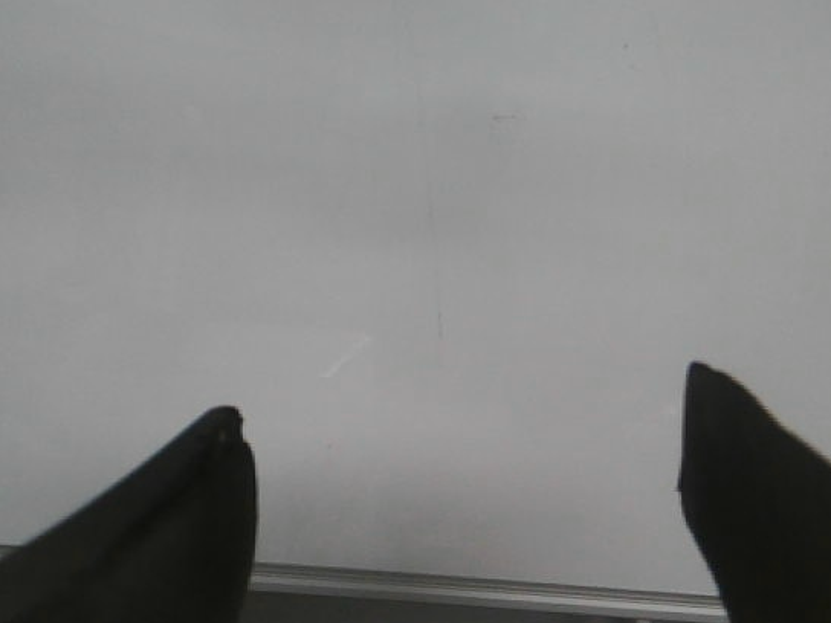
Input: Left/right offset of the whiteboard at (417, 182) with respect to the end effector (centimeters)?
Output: Left: 2.1 cm.
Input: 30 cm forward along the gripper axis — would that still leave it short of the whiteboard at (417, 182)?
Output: No.
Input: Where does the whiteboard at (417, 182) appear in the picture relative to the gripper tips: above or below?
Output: Above.
